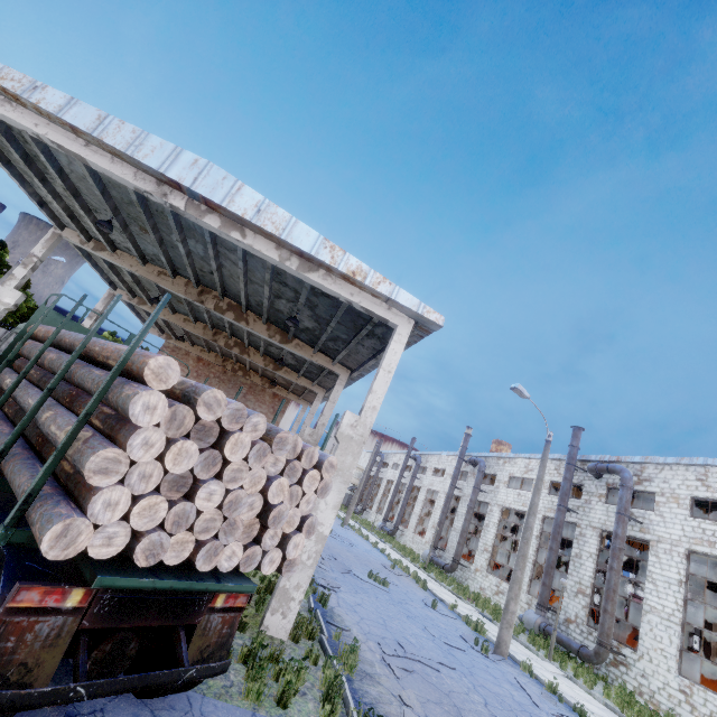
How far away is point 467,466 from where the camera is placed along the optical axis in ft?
120

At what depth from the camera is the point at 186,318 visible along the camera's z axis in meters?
20.8

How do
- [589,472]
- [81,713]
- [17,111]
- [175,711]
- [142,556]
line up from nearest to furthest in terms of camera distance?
1. [142,556]
2. [81,713]
3. [175,711]
4. [17,111]
5. [589,472]

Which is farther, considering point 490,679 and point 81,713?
point 490,679

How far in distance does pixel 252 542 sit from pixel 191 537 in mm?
964

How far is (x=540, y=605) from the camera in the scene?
2098 cm

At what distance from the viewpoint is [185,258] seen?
13.0 metres

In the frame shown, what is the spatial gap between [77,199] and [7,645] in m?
13.2

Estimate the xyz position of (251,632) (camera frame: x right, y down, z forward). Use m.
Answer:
(-2.13, 5.45, 7.13)

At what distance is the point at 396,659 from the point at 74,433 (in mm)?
9405

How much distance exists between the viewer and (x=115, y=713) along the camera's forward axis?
4.05 m

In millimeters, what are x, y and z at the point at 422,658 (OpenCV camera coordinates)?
(1741, 8098, 9688)

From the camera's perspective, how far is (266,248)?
30.4ft

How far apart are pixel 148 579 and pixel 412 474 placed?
1722 inches

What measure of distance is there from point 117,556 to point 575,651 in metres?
23.5

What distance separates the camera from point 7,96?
8312 mm

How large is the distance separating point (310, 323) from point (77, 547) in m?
11.4

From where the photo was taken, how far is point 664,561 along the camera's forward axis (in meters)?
17.5

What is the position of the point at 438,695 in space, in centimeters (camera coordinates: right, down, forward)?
(179, 753, 802)

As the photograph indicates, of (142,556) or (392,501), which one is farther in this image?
(392,501)

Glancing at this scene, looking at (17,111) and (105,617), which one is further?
(17,111)

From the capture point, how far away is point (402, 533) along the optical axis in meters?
42.5

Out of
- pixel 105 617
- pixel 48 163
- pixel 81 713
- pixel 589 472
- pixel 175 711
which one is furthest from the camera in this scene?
pixel 589 472
